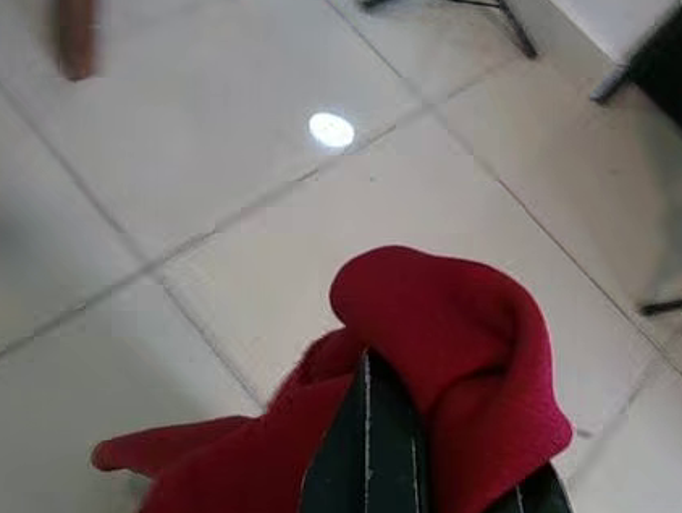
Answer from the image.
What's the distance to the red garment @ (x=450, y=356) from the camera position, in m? That's 0.082 m.
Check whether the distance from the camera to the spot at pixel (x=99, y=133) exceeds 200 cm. nope
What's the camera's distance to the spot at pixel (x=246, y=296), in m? I'd estimate 0.885 m.
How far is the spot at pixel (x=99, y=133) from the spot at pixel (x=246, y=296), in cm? Just about 30.3 cm.
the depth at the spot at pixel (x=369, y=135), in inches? The spot at pixel (x=369, y=135) sits about 42.4 in away.
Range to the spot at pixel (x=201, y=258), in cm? The camera is 88.9 cm from the spot at pixel (x=201, y=258).
